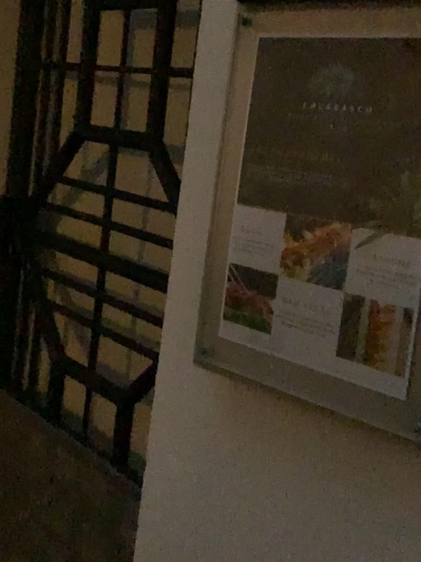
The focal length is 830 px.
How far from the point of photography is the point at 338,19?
3.32 ft

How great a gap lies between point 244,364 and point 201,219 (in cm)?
22

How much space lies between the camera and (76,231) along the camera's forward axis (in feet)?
7.72

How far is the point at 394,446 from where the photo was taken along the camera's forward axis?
1047mm

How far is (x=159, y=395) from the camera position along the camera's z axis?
132cm

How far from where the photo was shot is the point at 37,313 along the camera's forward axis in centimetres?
251

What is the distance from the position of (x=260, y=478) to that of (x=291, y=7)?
65cm

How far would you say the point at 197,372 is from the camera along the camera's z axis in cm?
125

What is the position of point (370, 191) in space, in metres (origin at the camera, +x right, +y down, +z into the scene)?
(0.19, -0.11, 0.99)

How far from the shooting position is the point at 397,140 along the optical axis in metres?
0.96

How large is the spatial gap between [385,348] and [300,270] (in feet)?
0.50

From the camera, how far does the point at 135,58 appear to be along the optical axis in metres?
2.14

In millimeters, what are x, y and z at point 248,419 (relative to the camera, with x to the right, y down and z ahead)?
(55, 196, 1203)

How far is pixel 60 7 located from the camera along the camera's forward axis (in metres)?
2.42

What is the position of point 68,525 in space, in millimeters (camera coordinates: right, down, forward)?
(-358, 613, 2155)
